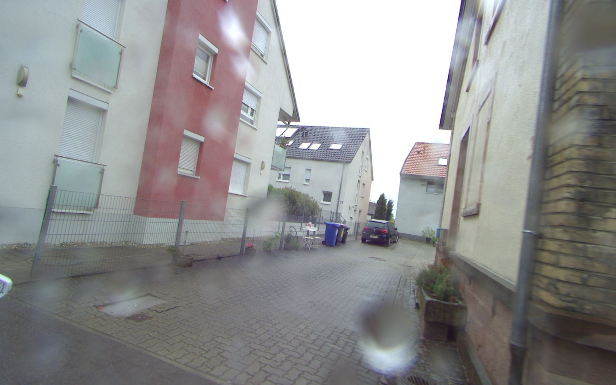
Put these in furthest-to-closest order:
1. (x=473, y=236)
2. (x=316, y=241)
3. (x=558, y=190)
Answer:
(x=316, y=241) → (x=473, y=236) → (x=558, y=190)

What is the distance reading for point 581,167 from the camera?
192cm

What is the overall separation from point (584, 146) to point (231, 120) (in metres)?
10.5

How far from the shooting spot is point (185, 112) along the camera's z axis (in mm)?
9216

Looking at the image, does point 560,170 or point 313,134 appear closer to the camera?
point 560,170

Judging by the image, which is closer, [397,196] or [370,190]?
[397,196]

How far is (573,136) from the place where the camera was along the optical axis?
2028mm

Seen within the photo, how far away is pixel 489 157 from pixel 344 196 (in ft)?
72.9

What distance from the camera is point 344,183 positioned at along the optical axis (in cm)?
2685

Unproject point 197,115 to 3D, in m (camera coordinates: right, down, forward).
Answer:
(-3.41, -2.51, 9.63)

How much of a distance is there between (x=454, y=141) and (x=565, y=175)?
28.0 ft

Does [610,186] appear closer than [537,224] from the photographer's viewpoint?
Yes

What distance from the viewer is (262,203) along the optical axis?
14.7 meters

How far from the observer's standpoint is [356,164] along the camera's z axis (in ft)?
95.3

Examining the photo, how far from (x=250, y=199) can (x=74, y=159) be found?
730cm

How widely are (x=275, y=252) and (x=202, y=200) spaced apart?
289 centimetres

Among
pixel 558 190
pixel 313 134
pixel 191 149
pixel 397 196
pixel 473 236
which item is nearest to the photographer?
pixel 558 190

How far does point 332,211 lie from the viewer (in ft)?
88.4

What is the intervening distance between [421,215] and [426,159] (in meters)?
5.76

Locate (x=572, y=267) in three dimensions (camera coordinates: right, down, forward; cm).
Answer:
(156, 38, 188)

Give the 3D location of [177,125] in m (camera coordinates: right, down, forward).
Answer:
(-3.75, -2.07, 8.98)

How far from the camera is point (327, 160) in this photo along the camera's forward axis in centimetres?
2742

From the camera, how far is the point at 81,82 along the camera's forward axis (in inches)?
276
